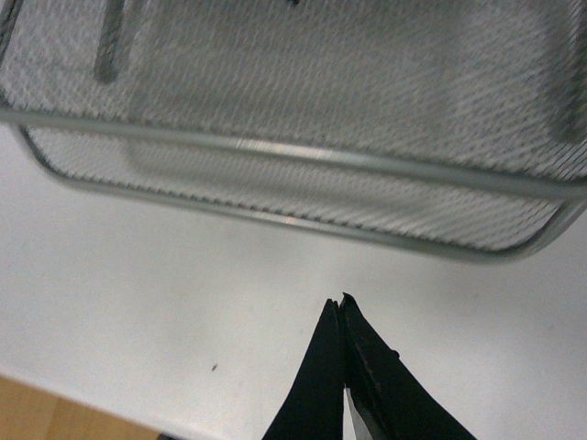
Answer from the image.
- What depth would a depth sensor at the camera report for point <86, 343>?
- around 21 centimeters
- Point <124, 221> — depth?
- around 22 centimeters
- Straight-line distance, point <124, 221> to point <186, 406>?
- around 11 centimeters
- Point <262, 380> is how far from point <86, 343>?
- around 11 centimeters
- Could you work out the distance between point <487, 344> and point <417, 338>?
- around 3 centimeters
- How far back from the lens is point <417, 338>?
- around 18 centimeters
